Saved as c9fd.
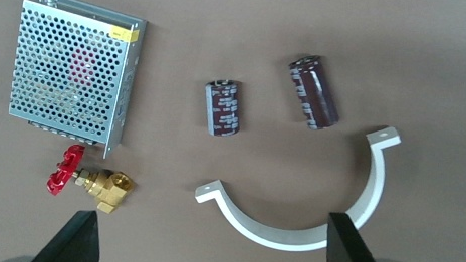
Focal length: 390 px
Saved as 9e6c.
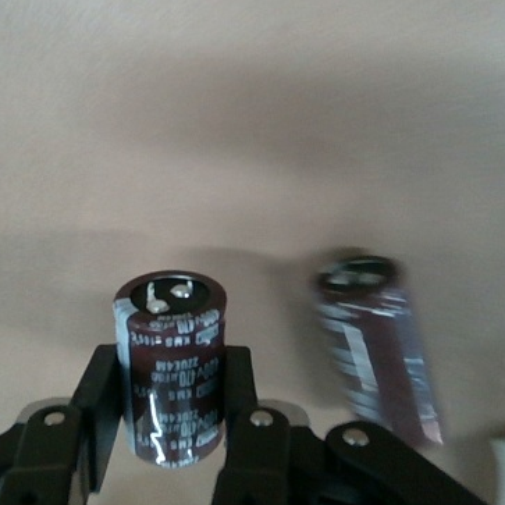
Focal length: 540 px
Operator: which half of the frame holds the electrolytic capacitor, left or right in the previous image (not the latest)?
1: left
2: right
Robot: 2: right
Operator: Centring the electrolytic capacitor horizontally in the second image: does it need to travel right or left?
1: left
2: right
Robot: 2: right
